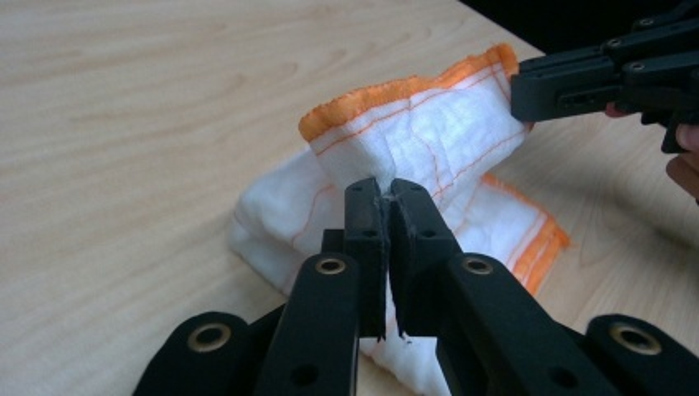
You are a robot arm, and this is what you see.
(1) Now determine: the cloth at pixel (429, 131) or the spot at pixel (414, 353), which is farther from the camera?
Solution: That's the cloth at pixel (429, 131).
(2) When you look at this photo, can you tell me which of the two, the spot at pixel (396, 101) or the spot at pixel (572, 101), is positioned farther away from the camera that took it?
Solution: That's the spot at pixel (572, 101).
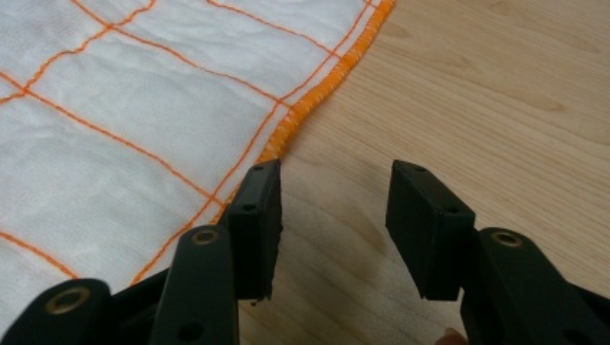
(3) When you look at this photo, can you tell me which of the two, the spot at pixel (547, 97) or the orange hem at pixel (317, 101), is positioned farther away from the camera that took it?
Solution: That's the spot at pixel (547, 97).
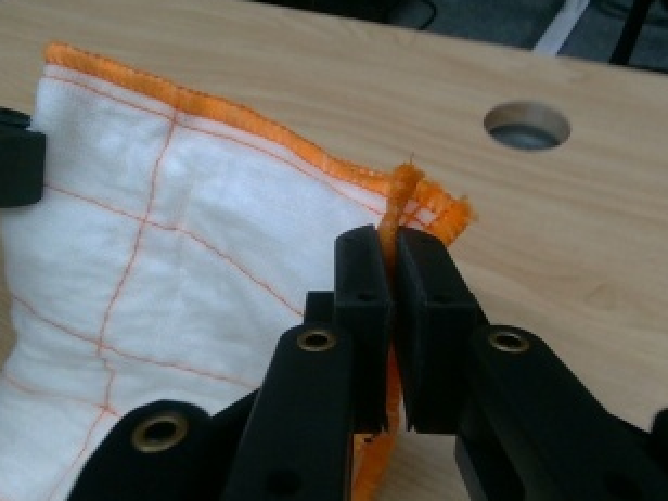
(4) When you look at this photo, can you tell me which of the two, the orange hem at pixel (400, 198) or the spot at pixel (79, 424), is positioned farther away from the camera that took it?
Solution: That's the spot at pixel (79, 424).
